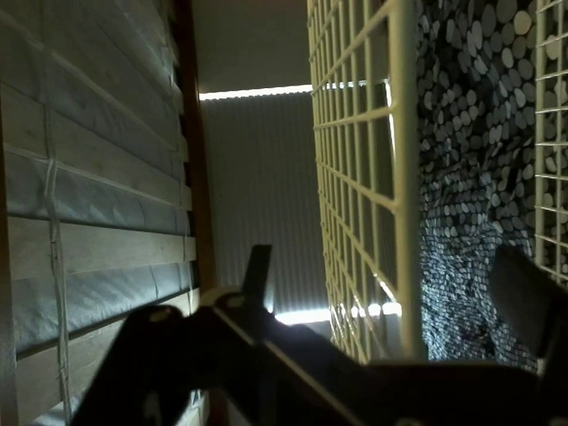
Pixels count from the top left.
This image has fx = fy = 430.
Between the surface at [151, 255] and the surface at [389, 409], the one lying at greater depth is the surface at [151, 255].
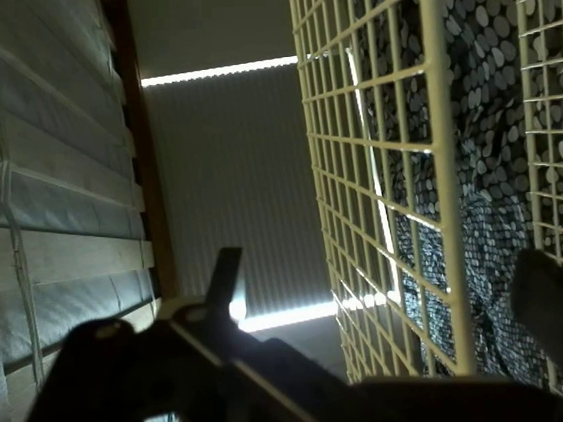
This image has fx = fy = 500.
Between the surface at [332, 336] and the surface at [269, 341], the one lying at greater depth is the surface at [332, 336].
